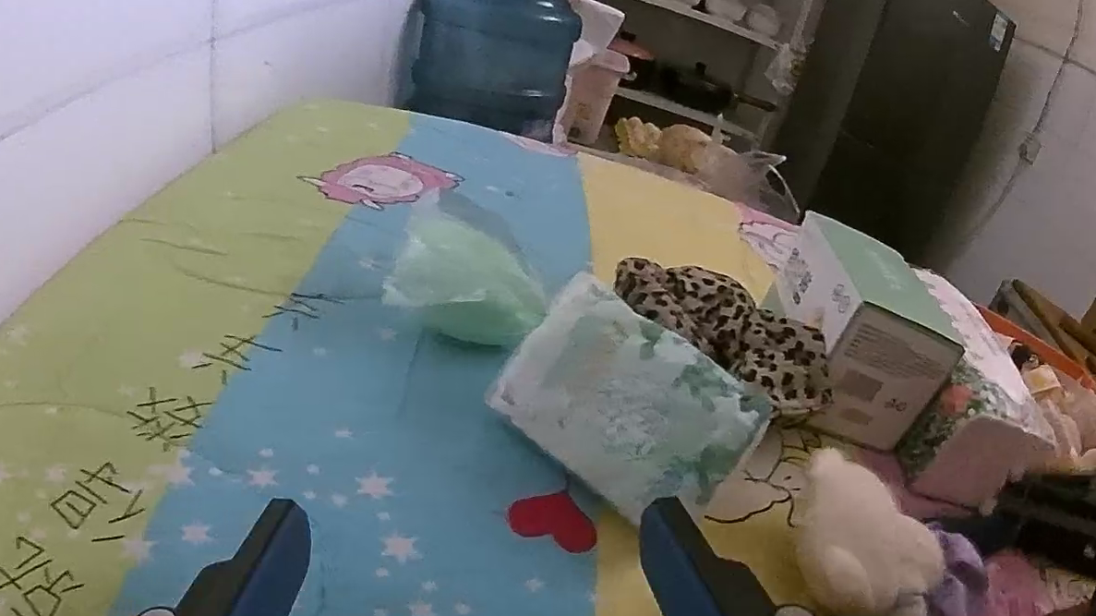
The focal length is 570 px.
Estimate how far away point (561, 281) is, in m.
0.27
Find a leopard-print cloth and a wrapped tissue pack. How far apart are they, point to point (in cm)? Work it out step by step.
Leopard-print cloth: pixel (727, 318), depth: about 22.0 cm
Wrapped tissue pack: pixel (620, 401), depth: about 15.9 cm
Gap in the image plane: about 6.9 cm
Depth gap = 22.0 - 15.9 = 6.1 cm
Total distance = sqrt(gap in the image plane^2 + depth gap^2) = sqrt(6.9^2 + 6.1^2) = 9.2 cm
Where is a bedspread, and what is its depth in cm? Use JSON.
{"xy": [96, 350], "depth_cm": 18.3}
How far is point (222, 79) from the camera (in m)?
0.34
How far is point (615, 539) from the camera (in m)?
0.17
